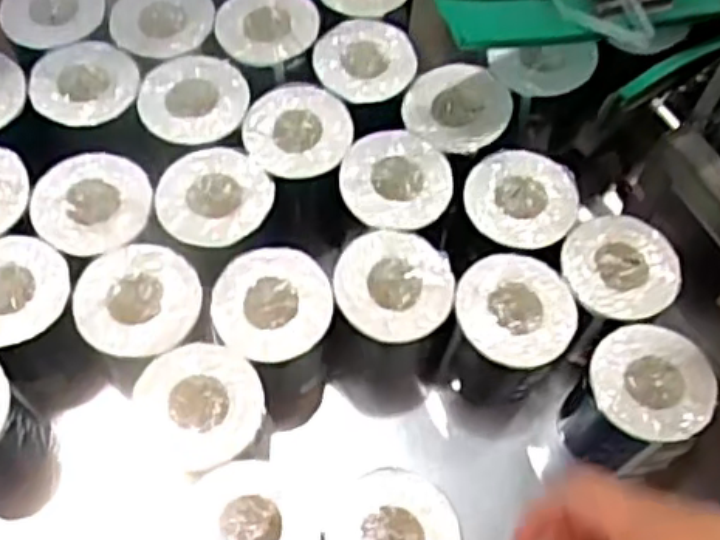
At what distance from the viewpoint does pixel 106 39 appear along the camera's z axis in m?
0.787

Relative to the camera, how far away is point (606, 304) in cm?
69.8

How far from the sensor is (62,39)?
78.3 cm

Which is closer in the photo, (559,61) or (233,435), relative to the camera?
(233,435)

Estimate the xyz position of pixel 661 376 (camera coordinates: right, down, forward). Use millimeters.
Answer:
(222, 79, 658)

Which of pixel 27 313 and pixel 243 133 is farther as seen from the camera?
pixel 243 133

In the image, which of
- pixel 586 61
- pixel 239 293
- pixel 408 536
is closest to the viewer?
pixel 408 536

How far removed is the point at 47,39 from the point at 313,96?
0.785 feet

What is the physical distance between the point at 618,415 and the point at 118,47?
1.692 ft

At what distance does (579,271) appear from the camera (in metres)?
0.707

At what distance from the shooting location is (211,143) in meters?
0.745

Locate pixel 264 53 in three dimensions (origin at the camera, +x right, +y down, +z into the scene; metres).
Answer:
(-0.083, -0.187, 0.776)

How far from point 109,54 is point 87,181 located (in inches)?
5.05

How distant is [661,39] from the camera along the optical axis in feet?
2.569

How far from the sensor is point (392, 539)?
0.612 metres

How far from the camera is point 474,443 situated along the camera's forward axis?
0.770 meters

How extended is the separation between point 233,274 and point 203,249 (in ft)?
0.101

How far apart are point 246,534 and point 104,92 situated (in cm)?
38.9

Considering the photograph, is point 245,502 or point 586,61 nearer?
point 245,502

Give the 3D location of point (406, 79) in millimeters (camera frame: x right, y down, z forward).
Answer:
(40, -164, 773)

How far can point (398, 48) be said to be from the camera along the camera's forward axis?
78.5 cm

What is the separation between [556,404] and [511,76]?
0.922ft

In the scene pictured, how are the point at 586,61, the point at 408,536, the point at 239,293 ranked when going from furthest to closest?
the point at 586,61 > the point at 239,293 > the point at 408,536
